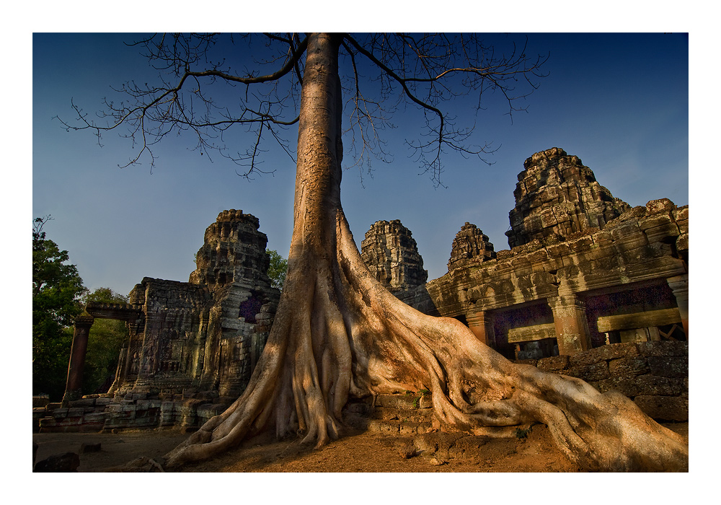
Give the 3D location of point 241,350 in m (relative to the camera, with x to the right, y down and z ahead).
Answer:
(-2.91, 2.40, 8.91)

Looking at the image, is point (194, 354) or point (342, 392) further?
point (194, 354)

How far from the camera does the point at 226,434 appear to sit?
10.7 feet

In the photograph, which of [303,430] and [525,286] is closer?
[303,430]

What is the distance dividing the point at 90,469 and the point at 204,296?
524 inches

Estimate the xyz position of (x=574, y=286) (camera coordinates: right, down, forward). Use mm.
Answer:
(3660, 574, 6207)

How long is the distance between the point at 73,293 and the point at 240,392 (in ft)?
38.7

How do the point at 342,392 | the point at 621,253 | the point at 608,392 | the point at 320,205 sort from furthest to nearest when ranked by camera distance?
the point at 621,253 → the point at 320,205 → the point at 342,392 → the point at 608,392

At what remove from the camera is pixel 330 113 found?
533 cm

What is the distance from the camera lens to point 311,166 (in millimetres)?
4961

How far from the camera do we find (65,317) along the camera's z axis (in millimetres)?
14555

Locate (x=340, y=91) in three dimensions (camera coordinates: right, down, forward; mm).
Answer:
(-317, -2568, 5805)

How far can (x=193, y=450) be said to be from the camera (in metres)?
2.97

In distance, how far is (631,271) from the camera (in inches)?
215

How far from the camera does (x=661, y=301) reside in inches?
295

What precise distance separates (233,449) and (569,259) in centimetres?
590

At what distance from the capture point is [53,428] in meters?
8.09

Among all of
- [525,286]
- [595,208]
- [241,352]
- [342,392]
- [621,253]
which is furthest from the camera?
[595,208]

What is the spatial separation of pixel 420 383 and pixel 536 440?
1252mm

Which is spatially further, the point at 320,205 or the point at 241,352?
the point at 241,352

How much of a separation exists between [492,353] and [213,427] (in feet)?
8.59

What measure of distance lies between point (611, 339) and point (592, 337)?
53cm

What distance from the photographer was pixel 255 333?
8.45m
